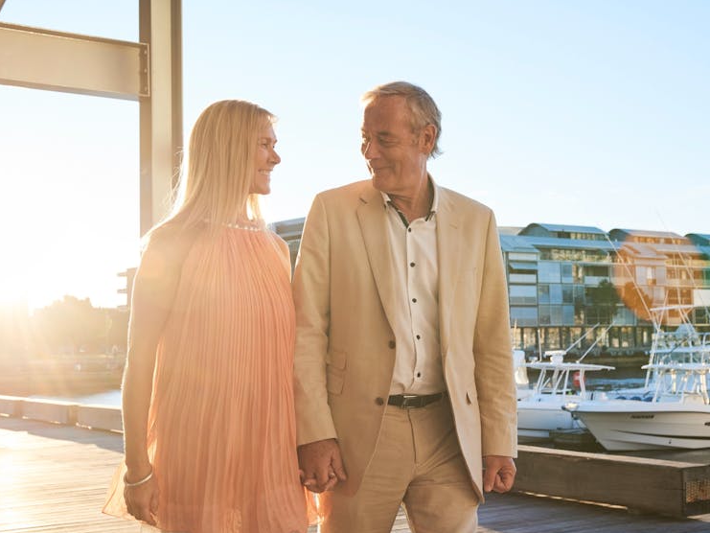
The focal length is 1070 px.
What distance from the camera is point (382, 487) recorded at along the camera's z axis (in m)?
2.45

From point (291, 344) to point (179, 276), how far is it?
311 mm

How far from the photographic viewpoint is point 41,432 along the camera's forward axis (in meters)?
10.8

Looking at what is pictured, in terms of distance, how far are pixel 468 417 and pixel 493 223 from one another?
1.65ft

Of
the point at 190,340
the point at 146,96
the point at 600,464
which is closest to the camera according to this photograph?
the point at 190,340

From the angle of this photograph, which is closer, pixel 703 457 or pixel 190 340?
pixel 190 340

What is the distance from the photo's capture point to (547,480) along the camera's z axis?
18.9 ft

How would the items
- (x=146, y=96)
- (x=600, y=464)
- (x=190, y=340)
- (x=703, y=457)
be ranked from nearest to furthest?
(x=190, y=340) → (x=146, y=96) → (x=600, y=464) → (x=703, y=457)

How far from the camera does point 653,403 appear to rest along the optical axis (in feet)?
102

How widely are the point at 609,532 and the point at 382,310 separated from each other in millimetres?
2972

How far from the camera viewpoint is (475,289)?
260 cm

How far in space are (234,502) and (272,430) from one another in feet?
0.59

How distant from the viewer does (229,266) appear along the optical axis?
243 centimetres

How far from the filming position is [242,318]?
2.42 m

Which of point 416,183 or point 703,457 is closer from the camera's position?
point 416,183

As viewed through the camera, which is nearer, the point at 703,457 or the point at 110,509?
the point at 110,509

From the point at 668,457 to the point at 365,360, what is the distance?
1164 inches

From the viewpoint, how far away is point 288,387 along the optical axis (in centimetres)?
246

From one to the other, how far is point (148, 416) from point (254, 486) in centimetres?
28

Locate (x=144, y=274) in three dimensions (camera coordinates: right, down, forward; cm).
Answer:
(-46, 2, 235)

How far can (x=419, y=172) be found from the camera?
2.56 m

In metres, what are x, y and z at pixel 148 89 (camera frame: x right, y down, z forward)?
(-0.87, -0.74, 4.50)

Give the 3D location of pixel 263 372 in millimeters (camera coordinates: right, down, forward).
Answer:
(-206, 240, 2420)
